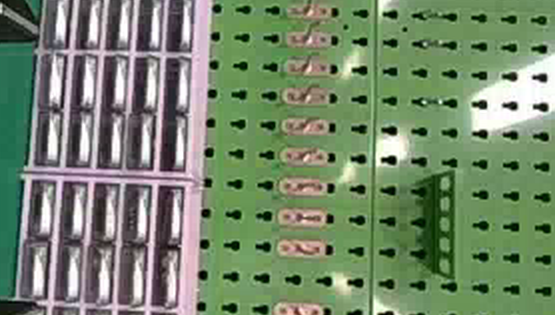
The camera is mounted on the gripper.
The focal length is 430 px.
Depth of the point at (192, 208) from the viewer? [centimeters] about 62.3 centimeters
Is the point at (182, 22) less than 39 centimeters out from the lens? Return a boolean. false
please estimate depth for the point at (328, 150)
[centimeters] about 71.9 centimeters
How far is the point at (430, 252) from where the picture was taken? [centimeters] about 69.5 centimeters
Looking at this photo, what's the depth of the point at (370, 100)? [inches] about 28.9 inches
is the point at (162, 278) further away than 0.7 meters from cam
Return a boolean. false
